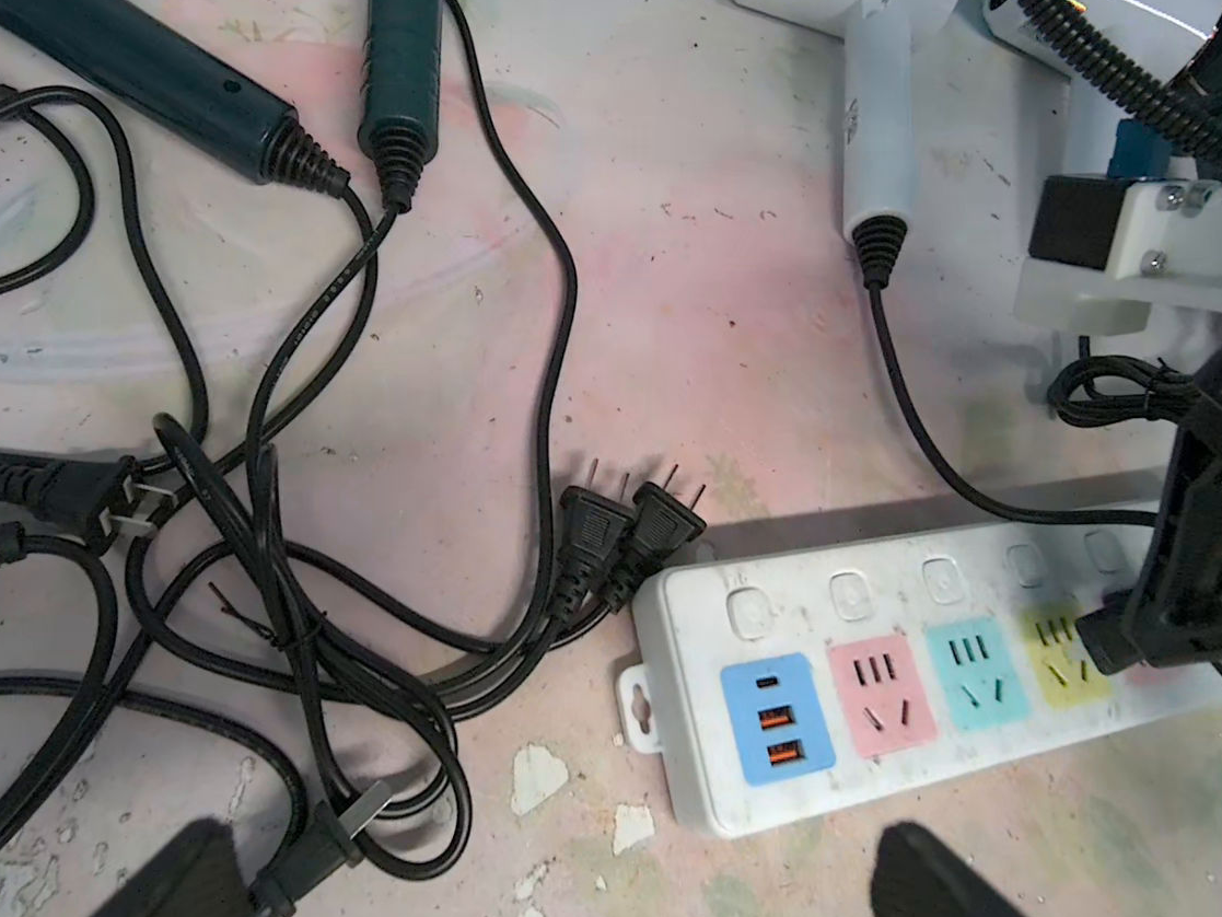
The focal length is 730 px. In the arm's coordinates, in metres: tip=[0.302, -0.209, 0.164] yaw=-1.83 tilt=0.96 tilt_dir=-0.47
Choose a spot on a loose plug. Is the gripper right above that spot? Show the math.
Loose plug: at (326, 839)
Where the gripper would land: (425, 813)
Gap right in the picture ≈ -0.026 m
Gap up in the picture ≈ -0.006 m
Picture right, in the arm's axes = (cos(yaw), sin(yaw)) = (cos(-1.83), sin(-1.83)) = (-0.256, -0.967)
Picture up, in the arm's axes = (-sin(yaw), cos(yaw)) = (0.967, -0.256)
Move = gap right × picture right + gap up × picture up = -0.026 × (-0.256, -0.967) + (-0.006) × (0.967, -0.256) = (0.001, 0.027) m
New position = tip + move = (0.302, -0.209) + (0.001, 0.027) = (0.303, -0.182) m
Distance to move = √(0.001² + 0.027²) = 0.027 m
Lined up (within 0.02 m)? 0.027 ≥ 0.02, so no
